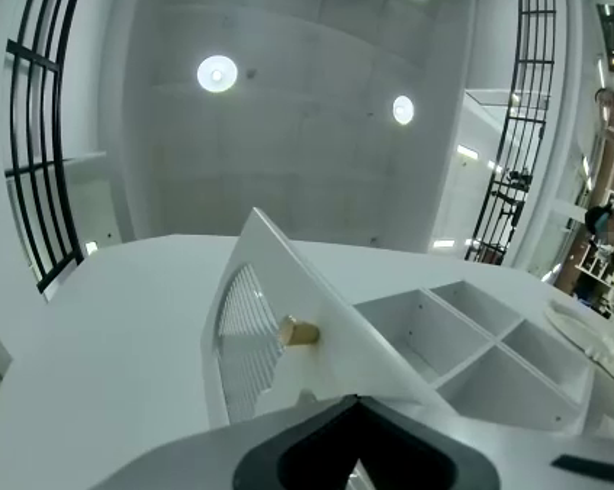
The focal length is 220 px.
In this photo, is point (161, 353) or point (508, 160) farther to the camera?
point (508, 160)

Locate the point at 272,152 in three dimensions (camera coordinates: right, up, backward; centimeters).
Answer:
(-69.1, 176.1, -423.3)

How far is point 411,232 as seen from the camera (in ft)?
17.272

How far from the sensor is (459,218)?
500.6cm

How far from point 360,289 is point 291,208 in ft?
12.245

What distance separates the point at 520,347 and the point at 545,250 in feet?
14.737

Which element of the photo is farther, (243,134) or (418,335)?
(243,134)

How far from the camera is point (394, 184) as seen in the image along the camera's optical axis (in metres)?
5.022

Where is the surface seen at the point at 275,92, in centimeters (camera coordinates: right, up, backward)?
(-66.6, 279.8, -380.8)

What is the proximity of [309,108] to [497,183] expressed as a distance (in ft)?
13.429

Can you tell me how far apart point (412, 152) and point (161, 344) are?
5588 millimetres

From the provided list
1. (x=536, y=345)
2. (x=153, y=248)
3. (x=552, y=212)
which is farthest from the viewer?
(x=552, y=212)

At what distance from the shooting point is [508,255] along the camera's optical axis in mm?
3053

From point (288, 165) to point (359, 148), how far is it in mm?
1576

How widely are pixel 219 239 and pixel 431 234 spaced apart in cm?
498.8

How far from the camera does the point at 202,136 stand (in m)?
3.708

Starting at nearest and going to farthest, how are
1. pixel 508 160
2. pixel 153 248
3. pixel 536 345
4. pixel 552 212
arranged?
pixel 536 345 < pixel 153 248 < pixel 552 212 < pixel 508 160

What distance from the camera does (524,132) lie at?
3138 mm

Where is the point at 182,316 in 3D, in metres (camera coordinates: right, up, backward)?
(-0.543, -0.284, -0.875)

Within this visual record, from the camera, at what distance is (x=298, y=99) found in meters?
3.971

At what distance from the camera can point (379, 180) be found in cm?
495.8

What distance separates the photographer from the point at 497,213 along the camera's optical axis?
12.182 ft

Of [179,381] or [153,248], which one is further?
[153,248]
